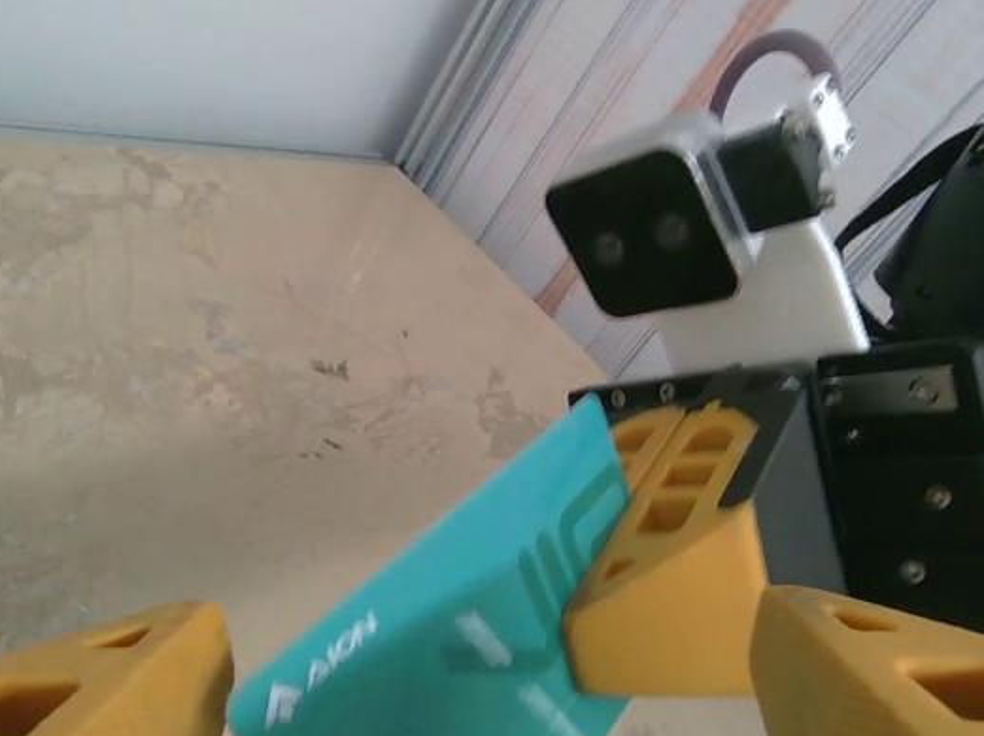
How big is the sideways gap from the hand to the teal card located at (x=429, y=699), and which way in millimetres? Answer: Left by 8 mm.
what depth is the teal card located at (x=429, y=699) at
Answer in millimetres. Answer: Approximately 104 mm.
